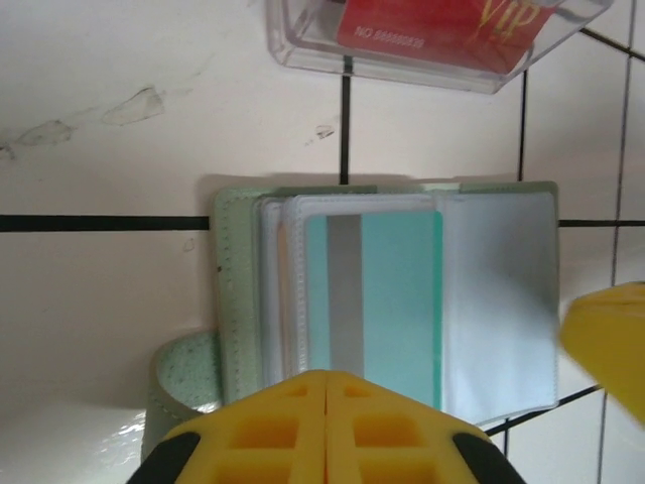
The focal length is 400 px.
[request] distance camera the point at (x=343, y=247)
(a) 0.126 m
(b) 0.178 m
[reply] (a)
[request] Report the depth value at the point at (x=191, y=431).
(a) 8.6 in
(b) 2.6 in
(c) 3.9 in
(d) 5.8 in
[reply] (b)
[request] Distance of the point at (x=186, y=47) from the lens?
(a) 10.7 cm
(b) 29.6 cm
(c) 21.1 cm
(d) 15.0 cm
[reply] (a)
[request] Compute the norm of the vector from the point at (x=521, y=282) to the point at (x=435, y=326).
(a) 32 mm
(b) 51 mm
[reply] (b)
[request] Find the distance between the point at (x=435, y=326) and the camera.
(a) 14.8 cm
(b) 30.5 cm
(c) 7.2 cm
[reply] (a)
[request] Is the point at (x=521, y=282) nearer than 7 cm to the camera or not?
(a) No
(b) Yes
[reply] (a)
